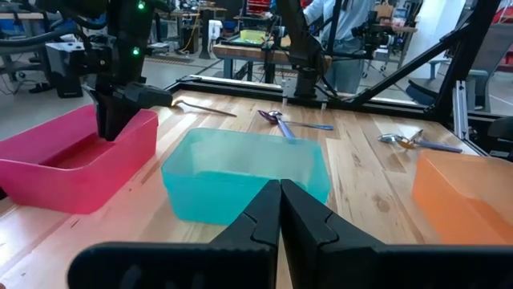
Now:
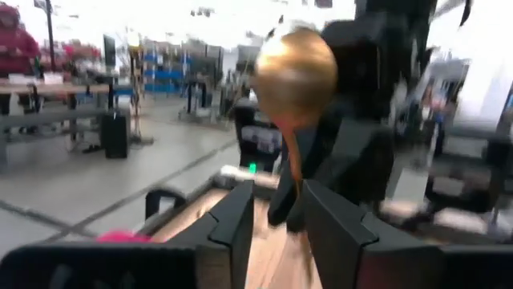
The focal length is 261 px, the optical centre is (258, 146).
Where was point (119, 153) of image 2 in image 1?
[73, 92]
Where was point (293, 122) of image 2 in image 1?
moved
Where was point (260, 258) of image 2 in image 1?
[231, 129]
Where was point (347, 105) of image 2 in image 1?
moved
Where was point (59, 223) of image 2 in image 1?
hidden
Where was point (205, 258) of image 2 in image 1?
on the gripper
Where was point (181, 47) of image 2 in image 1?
out of view
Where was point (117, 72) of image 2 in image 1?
out of view
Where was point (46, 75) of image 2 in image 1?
out of view
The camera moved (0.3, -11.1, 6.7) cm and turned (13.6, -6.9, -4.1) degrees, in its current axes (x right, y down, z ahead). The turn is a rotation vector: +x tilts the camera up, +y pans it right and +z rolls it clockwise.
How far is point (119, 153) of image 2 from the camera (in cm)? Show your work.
Match in image 1: (73, 92)
Lens distortion: small
Corrected for the turn = (73, 92) rotated by (-13.6, 6.9, 4.1) degrees = (122, 146)
Shift in y = 146 - 153 = -7 px, too small to triangulate
Depth by eye ≈ 332.7 cm
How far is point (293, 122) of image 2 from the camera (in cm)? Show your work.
Match in image 1: it moved, so can't triangulate
Depth by eye ≈ 12.3 cm
